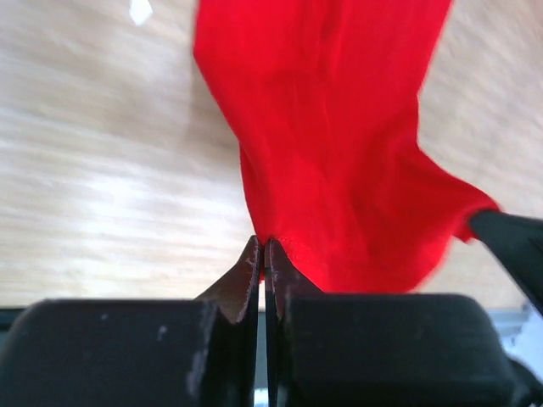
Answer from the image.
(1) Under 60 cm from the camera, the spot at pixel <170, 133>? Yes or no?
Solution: Yes
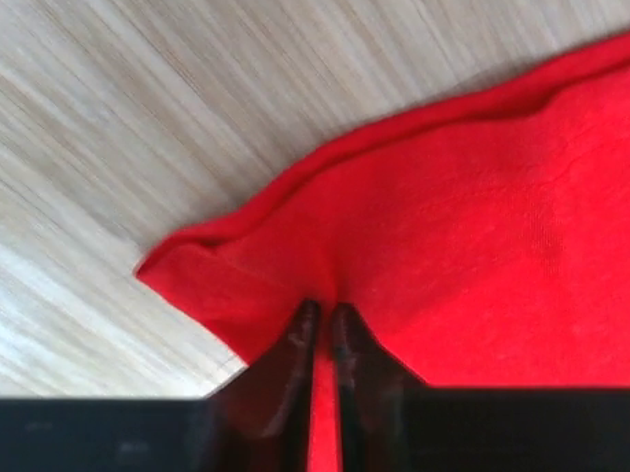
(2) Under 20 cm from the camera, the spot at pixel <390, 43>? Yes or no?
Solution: Yes
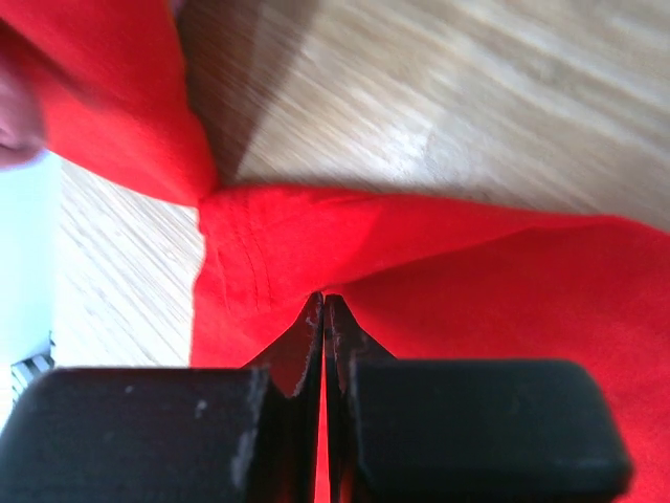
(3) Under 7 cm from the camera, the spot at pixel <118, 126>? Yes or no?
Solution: No
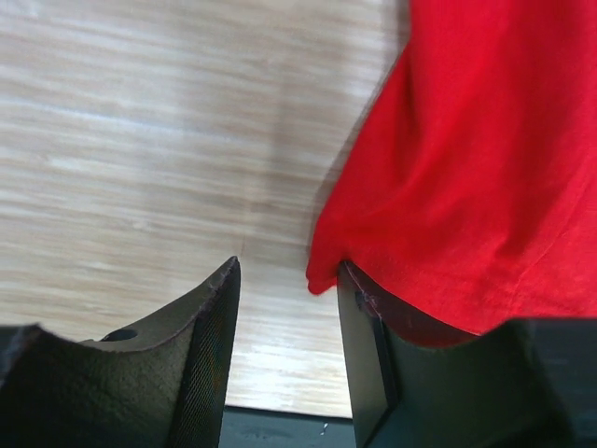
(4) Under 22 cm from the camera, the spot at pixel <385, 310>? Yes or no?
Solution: Yes
